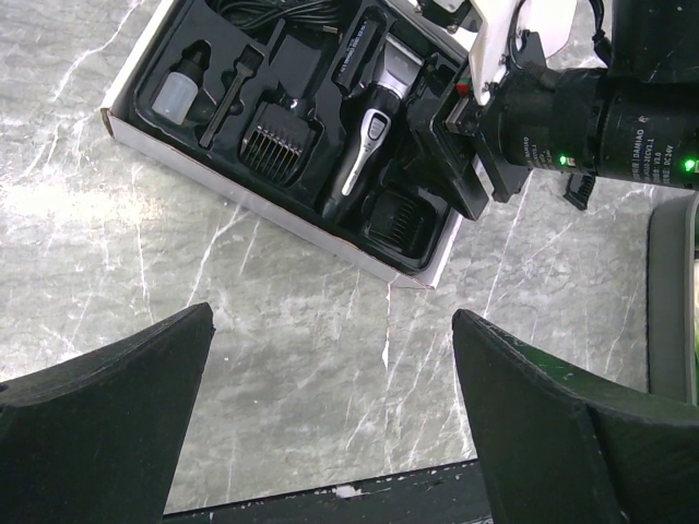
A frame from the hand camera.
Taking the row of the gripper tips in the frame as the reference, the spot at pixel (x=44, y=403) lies below it.
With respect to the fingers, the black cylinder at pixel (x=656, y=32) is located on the right.
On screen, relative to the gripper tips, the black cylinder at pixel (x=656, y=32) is higher.
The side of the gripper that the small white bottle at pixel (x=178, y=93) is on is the left.
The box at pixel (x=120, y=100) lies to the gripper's left.
